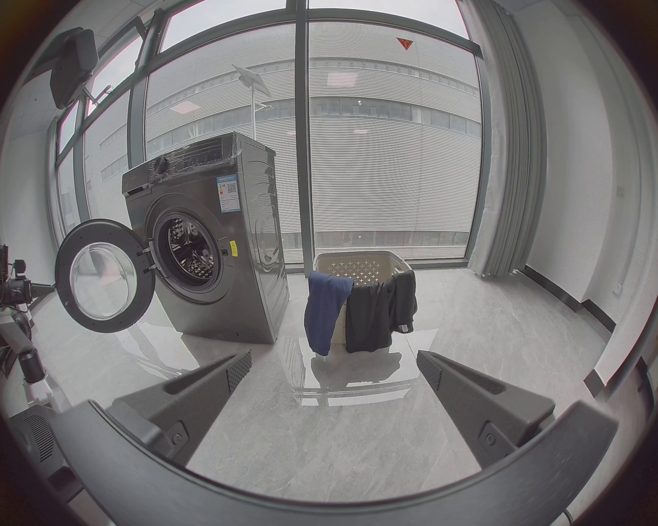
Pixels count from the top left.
* **the basket @ x=362, y=266/point x=337, y=131 closer to camera:** basket @ x=362, y=266
* **camera range to point x=467, y=160 (cm):** 110.6
* **point x=471, y=150 camera range (cm):** 106.7
* **sensor-to-point x=467, y=175 distance (cm):** 115.6
* **point x=183, y=351 or point x=203, y=120 farther away:** point x=203, y=120
